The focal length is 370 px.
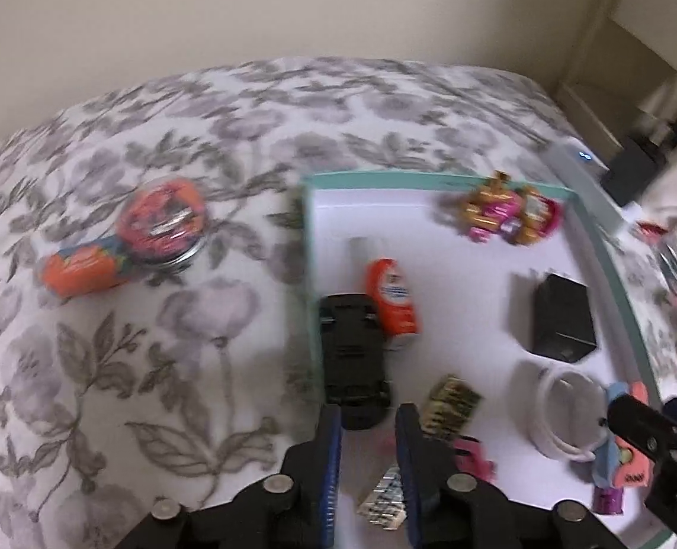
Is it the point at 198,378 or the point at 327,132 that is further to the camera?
the point at 327,132

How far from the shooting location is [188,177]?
287 millimetres

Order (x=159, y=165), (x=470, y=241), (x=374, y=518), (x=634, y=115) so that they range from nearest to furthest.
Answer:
(x=374, y=518), (x=470, y=241), (x=159, y=165), (x=634, y=115)

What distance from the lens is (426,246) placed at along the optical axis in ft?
0.836

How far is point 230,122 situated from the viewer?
1.077 feet

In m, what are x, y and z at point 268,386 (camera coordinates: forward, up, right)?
(0.201, -0.064, -0.041)

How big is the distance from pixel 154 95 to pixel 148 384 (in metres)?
0.354

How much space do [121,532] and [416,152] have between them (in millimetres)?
369

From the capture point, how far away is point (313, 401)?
198 millimetres

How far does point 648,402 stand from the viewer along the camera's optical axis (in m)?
0.178

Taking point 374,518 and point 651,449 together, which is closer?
point 651,449

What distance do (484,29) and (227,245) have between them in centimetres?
47.0

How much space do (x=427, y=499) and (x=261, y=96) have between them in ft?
1.295

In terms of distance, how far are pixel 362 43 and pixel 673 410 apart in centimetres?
50.9

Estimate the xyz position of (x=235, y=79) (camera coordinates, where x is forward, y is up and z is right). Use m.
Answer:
(0.379, 0.235, -0.124)

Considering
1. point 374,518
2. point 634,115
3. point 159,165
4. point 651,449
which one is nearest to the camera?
point 651,449

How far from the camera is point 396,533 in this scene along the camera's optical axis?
156 millimetres

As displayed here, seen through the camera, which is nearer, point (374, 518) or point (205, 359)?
point (374, 518)

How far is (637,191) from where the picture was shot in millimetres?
246

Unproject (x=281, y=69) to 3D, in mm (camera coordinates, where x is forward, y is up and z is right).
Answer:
(394, 253, -73)

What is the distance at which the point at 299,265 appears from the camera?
246 mm

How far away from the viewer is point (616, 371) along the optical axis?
0.687 feet

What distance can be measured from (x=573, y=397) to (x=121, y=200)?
0.382m
